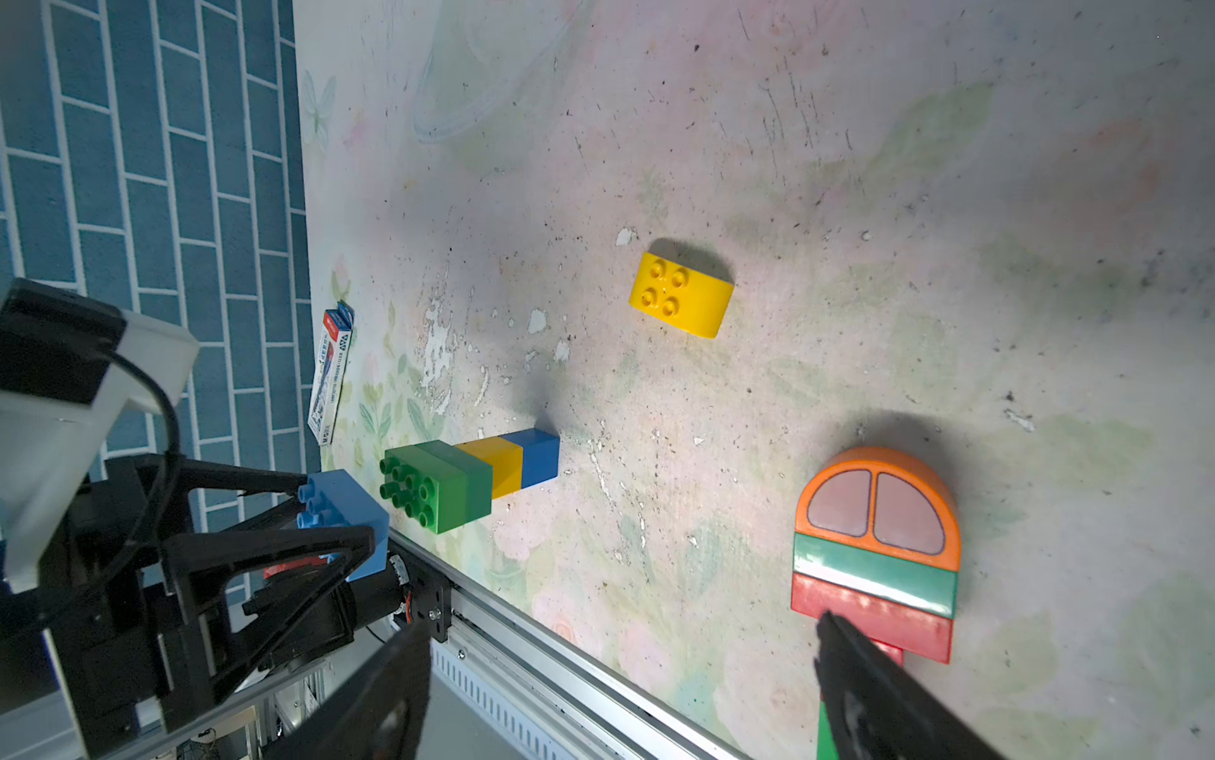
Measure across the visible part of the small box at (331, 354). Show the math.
Real span ≈ 19.8 cm
Endpoints: (316, 438), (341, 302)
Apparent span = √((341 - 316)² + (438 - 302)²) = 138 px
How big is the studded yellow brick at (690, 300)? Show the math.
Real span ≈ 5.6 cm
Endpoints: (636, 280), (724, 313)
Apparent span = √((724 - 636)² + (313 - 280)²) = 94 px
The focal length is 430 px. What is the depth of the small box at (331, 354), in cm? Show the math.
Depth = focal length × real span / apparent span = 430 × 19.8 / 138 = 61.7 cm
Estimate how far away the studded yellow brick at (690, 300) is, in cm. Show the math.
Depth = focal length × real span / apparent span = 430 × 5.6 / 94 = 25.6 cm
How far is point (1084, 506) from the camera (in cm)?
16.8
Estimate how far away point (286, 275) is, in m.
0.65
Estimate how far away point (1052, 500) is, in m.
0.17
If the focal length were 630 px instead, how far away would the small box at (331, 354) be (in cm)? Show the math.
Depth = focal length × real span / apparent span = 630 × 19.8 / 138 = 90.4 cm
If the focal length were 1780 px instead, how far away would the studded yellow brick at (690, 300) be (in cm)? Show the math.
Depth = focal length × real span / apparent span = 1780 × 5.6 / 94 = 106.0 cm
